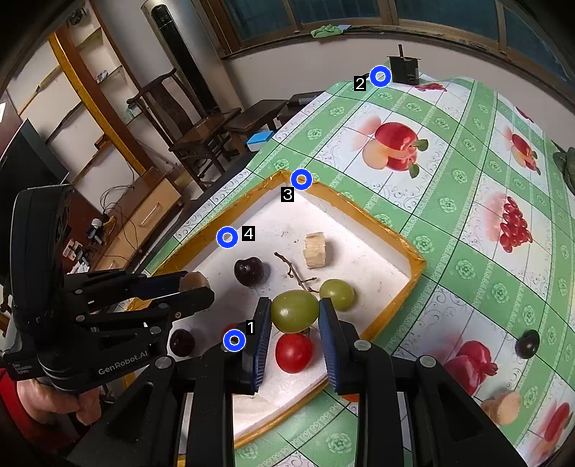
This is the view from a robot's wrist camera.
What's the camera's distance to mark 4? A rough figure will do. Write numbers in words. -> Two hundred fifty-four millimetres.
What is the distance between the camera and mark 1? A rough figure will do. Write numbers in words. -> Eighty-five millimetres.
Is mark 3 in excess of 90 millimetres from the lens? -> Yes.
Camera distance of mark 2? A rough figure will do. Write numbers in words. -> Three hundred forty-four millimetres.
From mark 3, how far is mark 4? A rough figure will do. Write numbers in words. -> One hundred ten millimetres.
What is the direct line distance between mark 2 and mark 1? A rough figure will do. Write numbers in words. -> Five hundred twenty-seven millimetres.
